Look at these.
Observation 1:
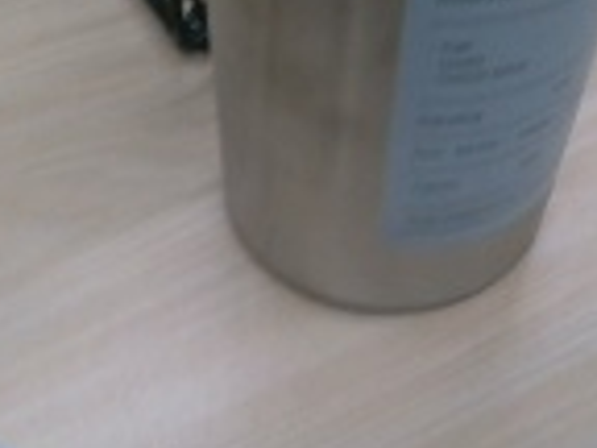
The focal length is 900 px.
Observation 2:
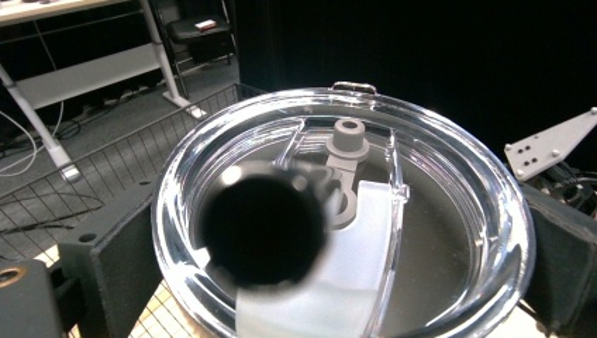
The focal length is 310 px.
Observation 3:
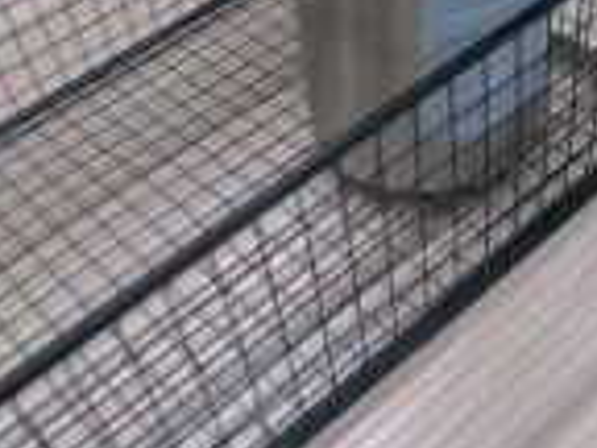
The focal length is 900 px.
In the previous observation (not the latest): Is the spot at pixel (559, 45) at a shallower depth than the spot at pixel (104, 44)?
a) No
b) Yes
b
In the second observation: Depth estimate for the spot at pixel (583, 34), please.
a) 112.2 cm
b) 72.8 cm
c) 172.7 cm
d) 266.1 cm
b
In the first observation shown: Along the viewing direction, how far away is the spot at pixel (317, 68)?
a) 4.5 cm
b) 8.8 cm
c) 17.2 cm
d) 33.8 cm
c
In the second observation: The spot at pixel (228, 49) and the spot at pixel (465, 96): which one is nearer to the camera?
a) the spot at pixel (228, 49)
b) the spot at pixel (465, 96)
b
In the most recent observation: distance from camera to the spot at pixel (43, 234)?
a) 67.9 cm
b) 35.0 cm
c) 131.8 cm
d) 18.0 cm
b
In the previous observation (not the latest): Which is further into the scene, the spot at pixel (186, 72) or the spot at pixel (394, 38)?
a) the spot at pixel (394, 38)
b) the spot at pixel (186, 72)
b
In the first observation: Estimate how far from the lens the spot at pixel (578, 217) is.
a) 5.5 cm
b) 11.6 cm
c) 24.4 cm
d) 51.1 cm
c
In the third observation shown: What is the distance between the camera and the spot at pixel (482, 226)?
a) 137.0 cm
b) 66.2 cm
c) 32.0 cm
c
